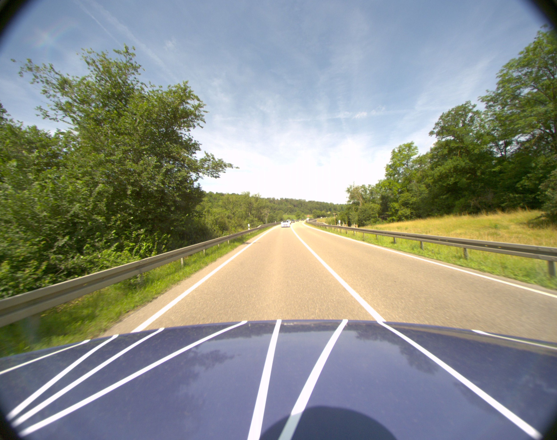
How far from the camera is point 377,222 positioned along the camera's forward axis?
61236 mm

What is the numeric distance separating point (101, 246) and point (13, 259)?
7.35 feet

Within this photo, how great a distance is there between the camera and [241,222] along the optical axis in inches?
1290

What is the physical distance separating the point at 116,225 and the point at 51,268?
9.84ft

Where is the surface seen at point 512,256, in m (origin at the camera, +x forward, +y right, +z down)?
(5.02, 5.97, 0.89)

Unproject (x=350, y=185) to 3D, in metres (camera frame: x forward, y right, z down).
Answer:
(72.53, 26.17, -13.38)

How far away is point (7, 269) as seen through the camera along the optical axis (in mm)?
4617

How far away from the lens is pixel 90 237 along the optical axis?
678 cm

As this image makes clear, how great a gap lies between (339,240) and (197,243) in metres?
10.8

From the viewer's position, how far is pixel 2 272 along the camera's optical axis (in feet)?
14.4

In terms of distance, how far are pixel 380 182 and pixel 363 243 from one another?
52.9 metres

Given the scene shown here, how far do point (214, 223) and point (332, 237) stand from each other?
13033 mm

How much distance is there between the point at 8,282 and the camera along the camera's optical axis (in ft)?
14.6

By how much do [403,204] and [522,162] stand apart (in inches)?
915

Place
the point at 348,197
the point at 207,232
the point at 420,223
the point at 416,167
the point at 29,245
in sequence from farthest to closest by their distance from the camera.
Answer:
the point at 348,197 → the point at 416,167 → the point at 420,223 → the point at 207,232 → the point at 29,245

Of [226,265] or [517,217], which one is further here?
[517,217]

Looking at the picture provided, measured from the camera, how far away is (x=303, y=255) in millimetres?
9366

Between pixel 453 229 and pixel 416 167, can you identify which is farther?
pixel 416 167

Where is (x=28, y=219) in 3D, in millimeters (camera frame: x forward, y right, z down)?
(5892, -7570, -83)

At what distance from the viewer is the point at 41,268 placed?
219 inches

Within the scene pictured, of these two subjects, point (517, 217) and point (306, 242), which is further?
point (517, 217)

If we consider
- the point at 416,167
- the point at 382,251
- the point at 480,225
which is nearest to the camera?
the point at 382,251

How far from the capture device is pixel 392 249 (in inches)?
386
